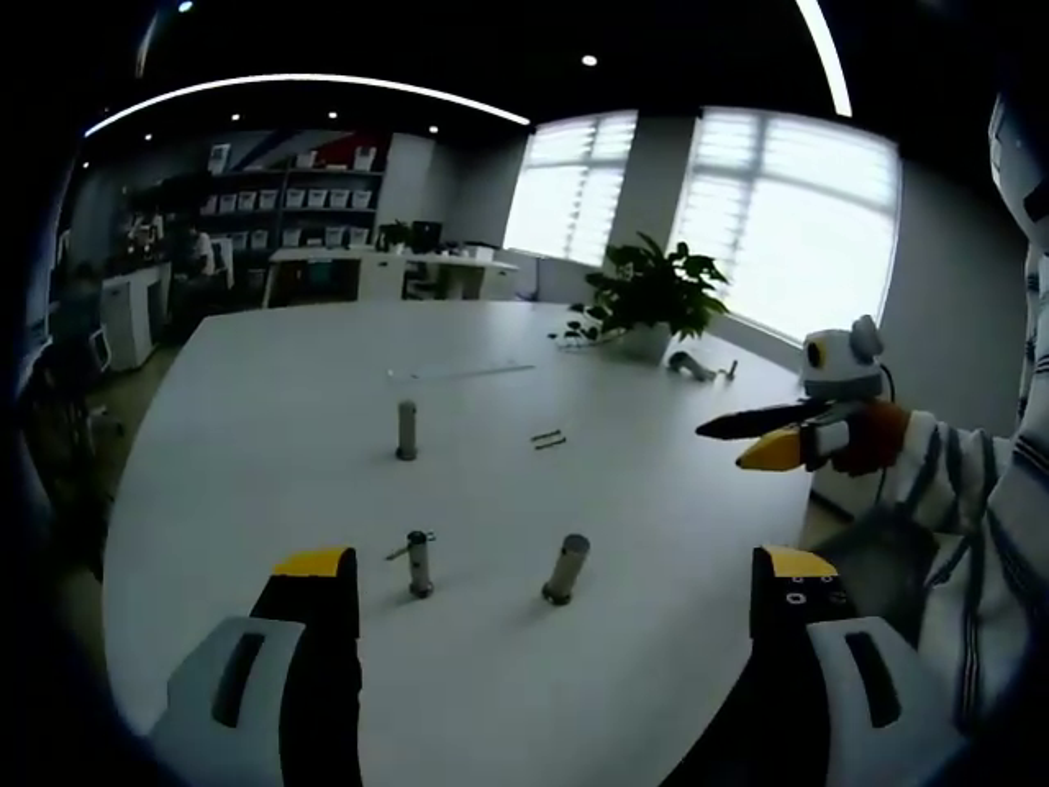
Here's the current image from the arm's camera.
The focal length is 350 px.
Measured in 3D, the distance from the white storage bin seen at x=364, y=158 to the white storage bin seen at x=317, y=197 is 0.83 m.
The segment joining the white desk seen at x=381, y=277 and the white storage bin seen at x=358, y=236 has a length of 2.25 m.
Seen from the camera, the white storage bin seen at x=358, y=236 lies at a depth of 3.87 m.
